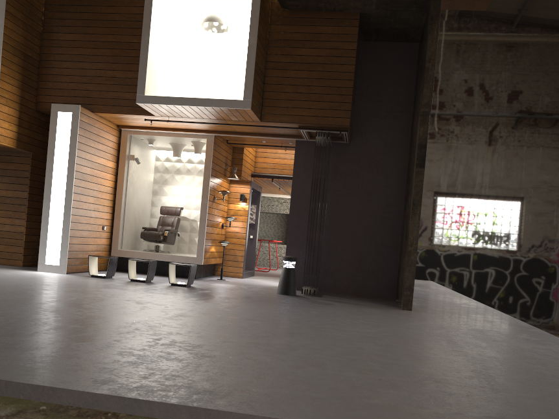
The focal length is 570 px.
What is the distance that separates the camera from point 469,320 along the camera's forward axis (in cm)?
856

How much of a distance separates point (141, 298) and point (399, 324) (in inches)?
135

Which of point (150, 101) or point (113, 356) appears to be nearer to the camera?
point (113, 356)

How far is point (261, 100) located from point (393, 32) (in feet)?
9.59

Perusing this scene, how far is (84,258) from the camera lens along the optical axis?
1103cm

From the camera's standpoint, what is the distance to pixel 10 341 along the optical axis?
4171 millimetres

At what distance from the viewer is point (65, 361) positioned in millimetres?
3724

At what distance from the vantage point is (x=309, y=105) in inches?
409

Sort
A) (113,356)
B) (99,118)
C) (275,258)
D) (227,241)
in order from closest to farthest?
(113,356)
(99,118)
(227,241)
(275,258)

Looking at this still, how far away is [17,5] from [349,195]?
23.1 feet

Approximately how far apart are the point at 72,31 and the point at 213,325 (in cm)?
774

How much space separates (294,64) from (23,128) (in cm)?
519

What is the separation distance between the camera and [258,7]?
31.7ft

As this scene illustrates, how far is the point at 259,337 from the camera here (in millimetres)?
5349

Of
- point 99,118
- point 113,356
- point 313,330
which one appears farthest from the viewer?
point 99,118

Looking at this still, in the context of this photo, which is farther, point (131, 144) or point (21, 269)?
point (131, 144)

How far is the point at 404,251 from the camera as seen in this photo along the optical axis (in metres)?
10.2

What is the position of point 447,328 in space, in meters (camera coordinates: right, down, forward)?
(2.16, 1.54, 7.36)

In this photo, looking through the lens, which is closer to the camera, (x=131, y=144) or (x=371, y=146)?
(x=371, y=146)

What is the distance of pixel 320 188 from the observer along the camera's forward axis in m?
10.6

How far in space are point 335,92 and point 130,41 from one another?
3.99 metres

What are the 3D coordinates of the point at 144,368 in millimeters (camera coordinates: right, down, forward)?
(-888, 1051, 3712)

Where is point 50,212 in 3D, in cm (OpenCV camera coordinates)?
(-419, 5, 1045)
